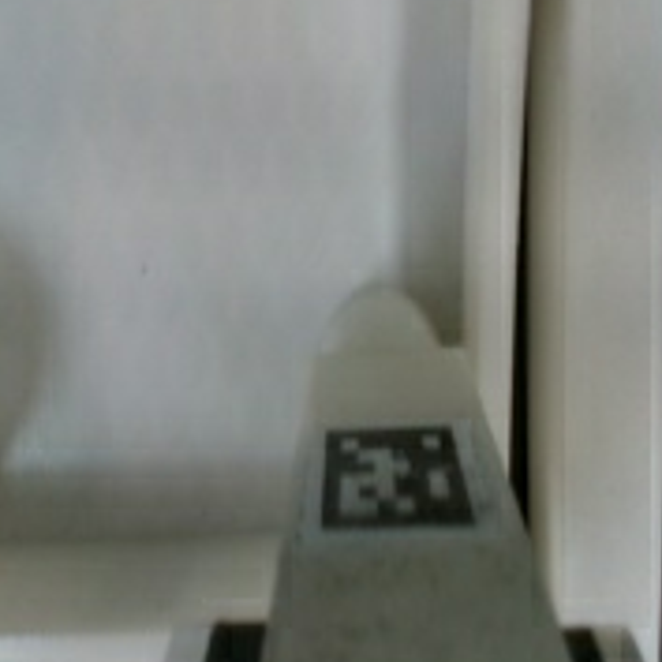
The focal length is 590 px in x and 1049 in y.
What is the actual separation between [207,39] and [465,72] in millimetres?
56

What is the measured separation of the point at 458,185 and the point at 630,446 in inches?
1.85

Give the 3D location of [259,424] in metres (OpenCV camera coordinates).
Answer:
(-0.017, 0.013, 0.142)

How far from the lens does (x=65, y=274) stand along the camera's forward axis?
139mm

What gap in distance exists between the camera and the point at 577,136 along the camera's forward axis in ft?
0.343

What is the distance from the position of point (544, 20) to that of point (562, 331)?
0.032 m

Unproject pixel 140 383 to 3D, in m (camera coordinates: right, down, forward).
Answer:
(-0.045, 0.007, 0.142)

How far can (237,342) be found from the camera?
0.140 metres

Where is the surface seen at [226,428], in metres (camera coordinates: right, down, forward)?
(-0.025, 0.013, 0.143)

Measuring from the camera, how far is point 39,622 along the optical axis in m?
0.130

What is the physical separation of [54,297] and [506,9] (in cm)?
10.5

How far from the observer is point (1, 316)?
142 millimetres

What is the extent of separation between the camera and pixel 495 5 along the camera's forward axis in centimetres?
10.2

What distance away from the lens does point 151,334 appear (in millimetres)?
140

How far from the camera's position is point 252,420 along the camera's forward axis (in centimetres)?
14.2

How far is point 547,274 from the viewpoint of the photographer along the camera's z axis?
11.0cm

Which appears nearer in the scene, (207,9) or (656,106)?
(656,106)

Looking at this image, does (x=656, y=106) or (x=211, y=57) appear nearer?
(x=656, y=106)

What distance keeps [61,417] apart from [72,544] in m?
0.018

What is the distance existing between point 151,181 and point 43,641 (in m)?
0.060

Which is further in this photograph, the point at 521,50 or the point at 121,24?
the point at 121,24
